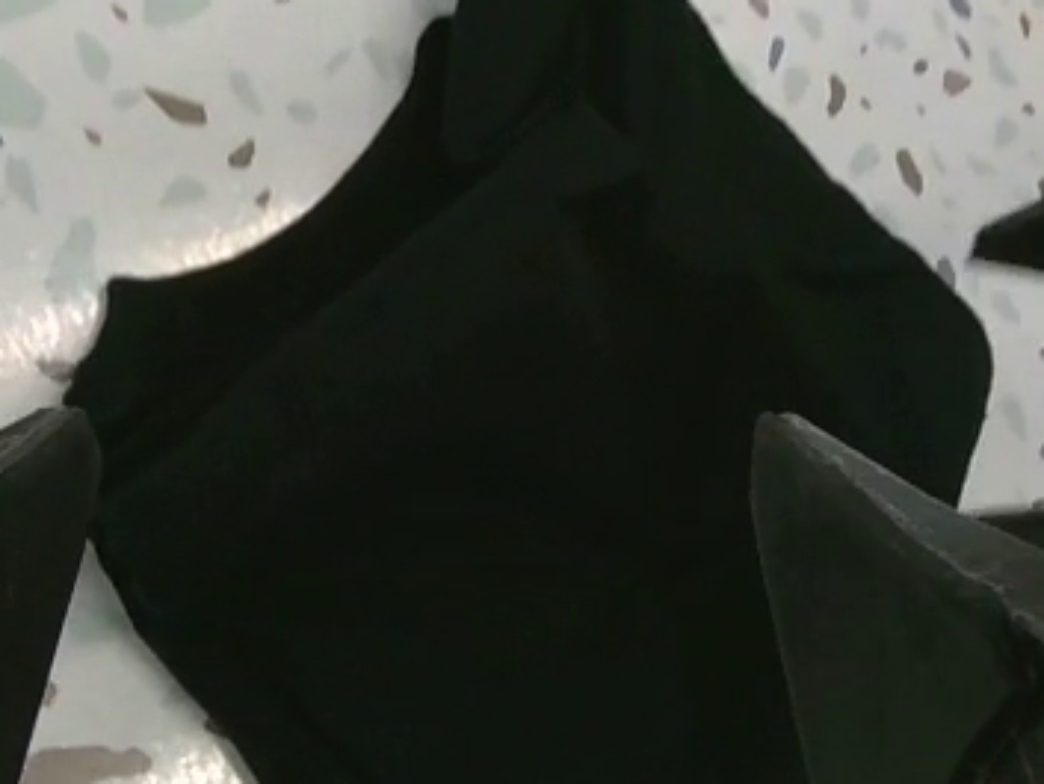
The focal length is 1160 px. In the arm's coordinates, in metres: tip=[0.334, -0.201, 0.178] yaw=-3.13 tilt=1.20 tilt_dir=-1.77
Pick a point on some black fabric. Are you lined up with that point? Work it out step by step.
Black fabric: pixel (427, 531)
Spot straight below the gripper: (145, 516)
Error right in the picture ≈ 0.078 m
Error up in the picture ≈ -0.001 m
Picture right, in the arm's axes = (cos(yaw), sin(yaw)) = (cos(-3.13), sin(-3.13)) = (-1.000, -0.012)
Picture up, in the arm's axes = (-sin(yaw), cos(yaw)) = (0.012, -1.000)
Move = error right · picture right + error up · picture up = 0.078 · (-1.000, -0.012) + (-0.001) · (0.012, -1.000) = (-0.078, 0.000) m
Goal = tip + move = (0.334, -0.201) + (-0.078, 0.000) = (0.256, -0.201) m
Length of the move = √((-0.078)² + 0.000²) = 0.078 m
Lined up (within 0.02 m)? 0.078 ≥ 0.02, so no
